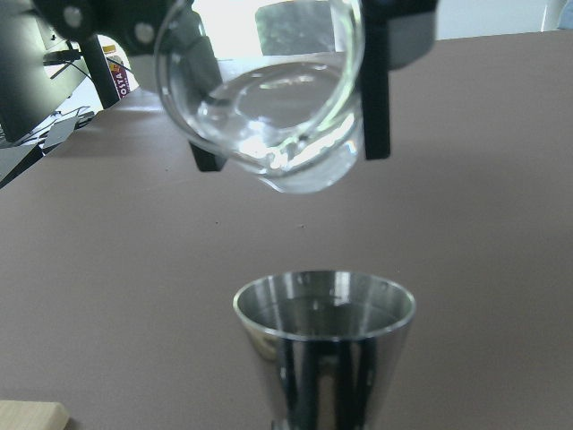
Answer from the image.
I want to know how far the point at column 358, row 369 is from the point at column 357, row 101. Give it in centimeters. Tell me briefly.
Best guess: 6.9 centimeters.
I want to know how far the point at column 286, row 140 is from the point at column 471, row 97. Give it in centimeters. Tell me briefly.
Best guess: 67.2 centimeters.
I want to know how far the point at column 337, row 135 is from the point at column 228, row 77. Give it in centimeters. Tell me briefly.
Best guess: 3.4 centimeters.
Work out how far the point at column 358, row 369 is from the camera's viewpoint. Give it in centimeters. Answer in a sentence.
That's 9.8 centimeters.
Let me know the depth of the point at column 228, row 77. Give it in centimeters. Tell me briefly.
Somewhere near 11.4 centimeters.
